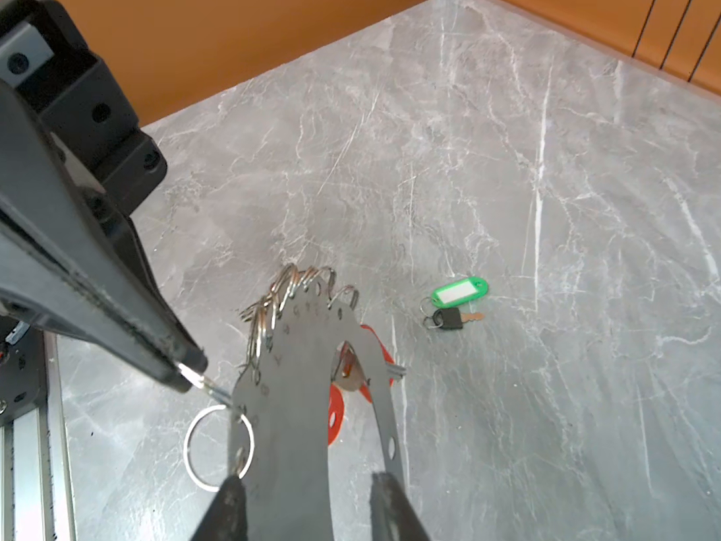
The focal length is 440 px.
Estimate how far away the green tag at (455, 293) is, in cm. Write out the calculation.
Real span ≈ 4.9 cm
Opposite edges: (432, 302), (487, 283)
Span in pixels = sqrt((487 - 432)^2 + (302 - 283)^2) = 58 px
Distance = focal length * real span / span in pixels = 440 * 4.9 / 58 = 37.2 cm
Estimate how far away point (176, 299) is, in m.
0.430
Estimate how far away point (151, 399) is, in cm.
36.9
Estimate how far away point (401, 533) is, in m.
0.074
